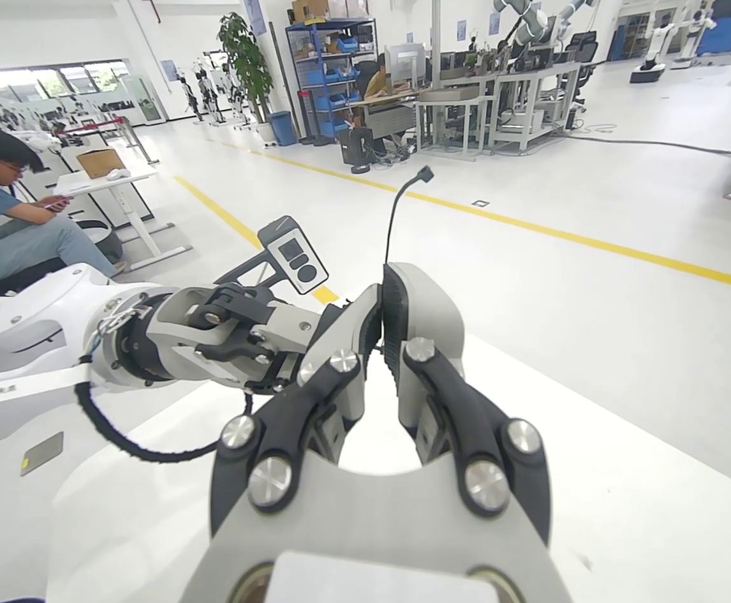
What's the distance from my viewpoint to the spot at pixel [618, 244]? 173.1 cm
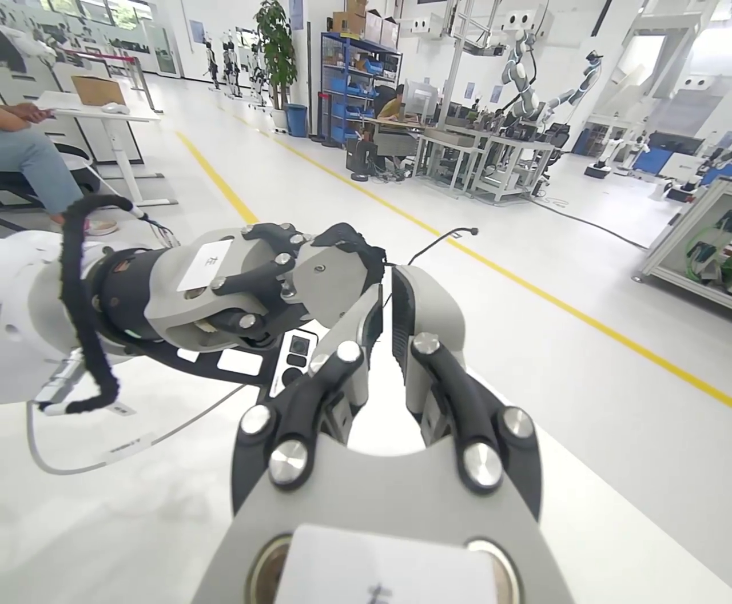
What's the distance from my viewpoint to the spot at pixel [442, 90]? 419.5 cm
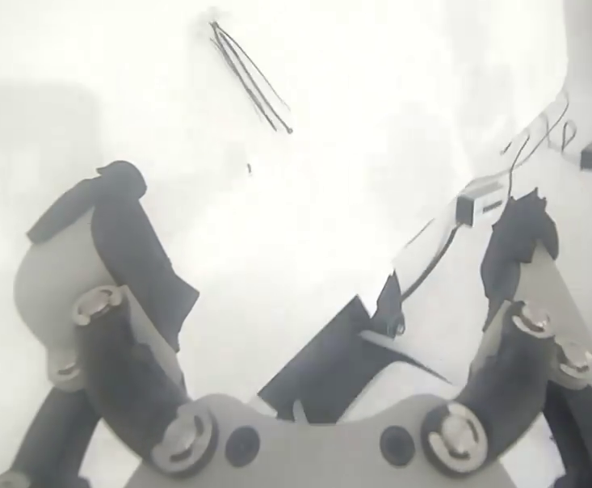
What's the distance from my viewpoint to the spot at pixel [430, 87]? 38.4 cm
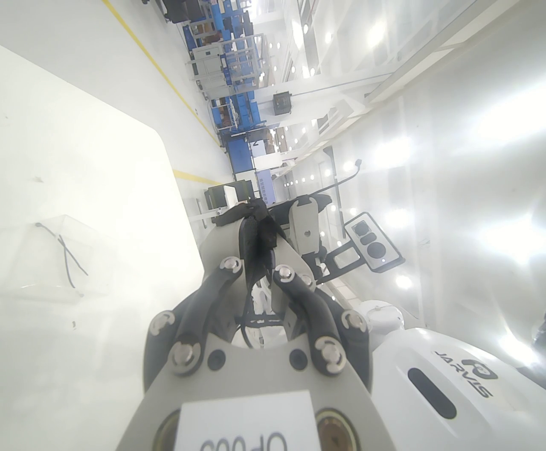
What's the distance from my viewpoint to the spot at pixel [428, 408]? 27.2 cm
